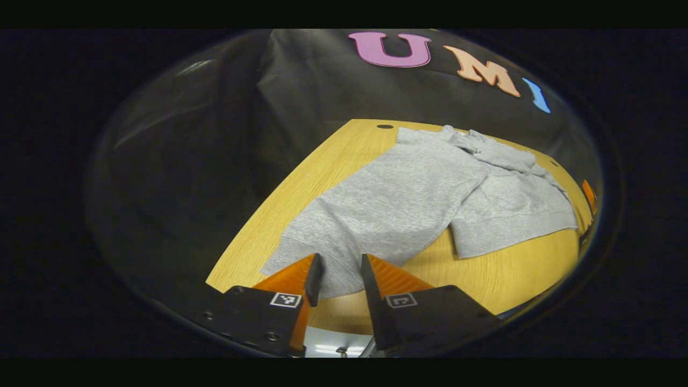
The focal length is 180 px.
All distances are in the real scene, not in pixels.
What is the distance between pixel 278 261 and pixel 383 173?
189mm

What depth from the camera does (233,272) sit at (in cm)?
13.4

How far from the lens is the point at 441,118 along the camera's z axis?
61.3cm

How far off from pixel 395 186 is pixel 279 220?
153 mm

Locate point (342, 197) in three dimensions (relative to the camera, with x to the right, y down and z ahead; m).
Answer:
(-0.002, 0.001, 0.204)

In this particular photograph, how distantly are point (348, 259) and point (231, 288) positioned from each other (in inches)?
3.88

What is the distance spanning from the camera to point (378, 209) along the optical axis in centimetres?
18.6

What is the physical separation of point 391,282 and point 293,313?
0.197 ft

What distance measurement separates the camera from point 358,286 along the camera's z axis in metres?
0.124

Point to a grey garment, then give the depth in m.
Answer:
[408, 199], 0.195 m

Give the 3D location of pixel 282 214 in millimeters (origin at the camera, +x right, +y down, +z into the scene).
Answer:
(-76, 25, 203)

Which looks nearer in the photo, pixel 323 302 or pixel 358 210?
pixel 323 302

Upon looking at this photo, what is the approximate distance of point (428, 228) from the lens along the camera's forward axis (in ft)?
0.509

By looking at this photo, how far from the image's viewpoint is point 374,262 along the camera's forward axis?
116mm

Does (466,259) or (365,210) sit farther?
(365,210)

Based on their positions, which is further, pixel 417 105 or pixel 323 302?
pixel 417 105

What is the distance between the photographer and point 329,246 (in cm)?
14.9

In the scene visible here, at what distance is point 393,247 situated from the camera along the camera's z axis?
5.77 inches
